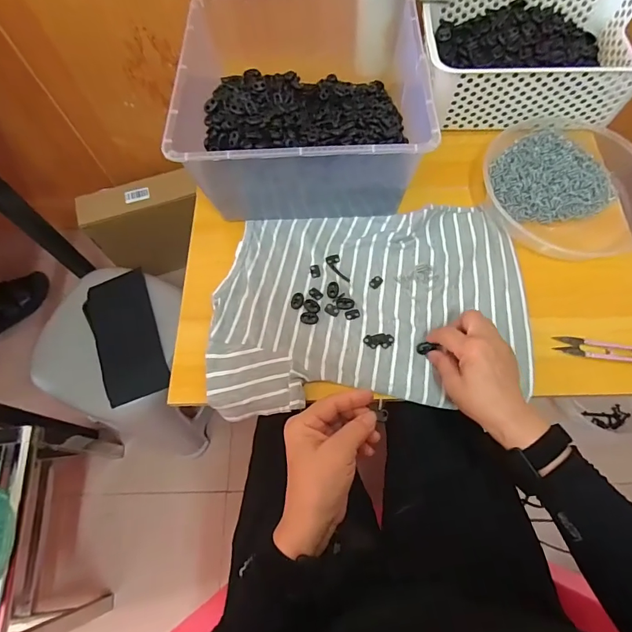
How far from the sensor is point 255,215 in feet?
1.90

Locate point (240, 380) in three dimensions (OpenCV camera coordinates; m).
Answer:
(-0.089, 0.076, 0.500)

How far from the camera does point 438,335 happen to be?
464 millimetres

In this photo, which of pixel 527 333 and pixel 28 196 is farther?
pixel 28 196

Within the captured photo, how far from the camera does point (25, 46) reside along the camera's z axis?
0.72 m

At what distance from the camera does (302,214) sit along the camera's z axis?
0.58 meters

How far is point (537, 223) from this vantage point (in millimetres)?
564

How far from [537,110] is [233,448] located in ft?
2.86

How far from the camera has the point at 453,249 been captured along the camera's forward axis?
1.812ft

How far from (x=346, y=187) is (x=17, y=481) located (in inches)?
26.64

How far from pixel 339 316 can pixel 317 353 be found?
0.182ft

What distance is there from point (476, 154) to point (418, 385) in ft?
1.18

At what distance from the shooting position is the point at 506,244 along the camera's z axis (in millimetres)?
545

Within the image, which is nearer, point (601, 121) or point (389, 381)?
point (389, 381)

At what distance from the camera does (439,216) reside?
1.858 ft

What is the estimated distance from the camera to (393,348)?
1.650ft

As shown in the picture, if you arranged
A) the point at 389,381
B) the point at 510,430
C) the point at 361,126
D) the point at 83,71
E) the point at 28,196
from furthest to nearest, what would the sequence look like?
the point at 28,196, the point at 83,71, the point at 361,126, the point at 389,381, the point at 510,430

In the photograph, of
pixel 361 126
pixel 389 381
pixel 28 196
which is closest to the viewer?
pixel 389 381

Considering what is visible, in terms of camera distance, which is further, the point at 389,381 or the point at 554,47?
the point at 554,47

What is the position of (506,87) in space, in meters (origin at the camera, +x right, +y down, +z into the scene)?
(0.260, -0.313, 0.556)

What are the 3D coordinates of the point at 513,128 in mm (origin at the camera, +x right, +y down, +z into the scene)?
(292, -277, 603)

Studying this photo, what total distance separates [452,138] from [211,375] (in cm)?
49.1

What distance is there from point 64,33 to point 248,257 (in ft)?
1.75
